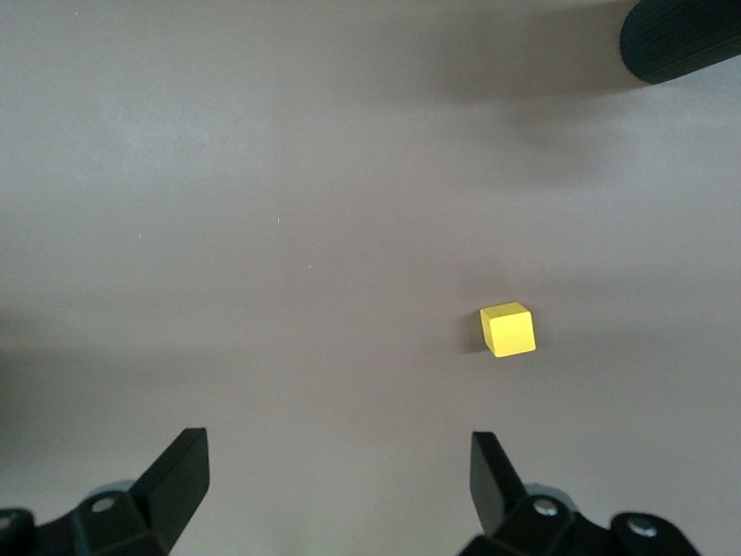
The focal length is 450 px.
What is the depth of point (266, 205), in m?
0.55
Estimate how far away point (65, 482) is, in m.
0.63
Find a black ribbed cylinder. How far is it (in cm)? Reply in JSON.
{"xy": [673, 39], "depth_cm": 41.5}
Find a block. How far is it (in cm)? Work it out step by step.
Pixel: (505, 323)
Edges: (503, 305), (513, 355)
Span in the image = sqrt((513 - 503)**2 + (355 - 305)**2) = 51 px
Real span ~ 6.1 cm
Depth = focal length * real span / span in the image = 450 * 6.1 / 51 = 53.8 cm
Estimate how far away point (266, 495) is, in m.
0.63
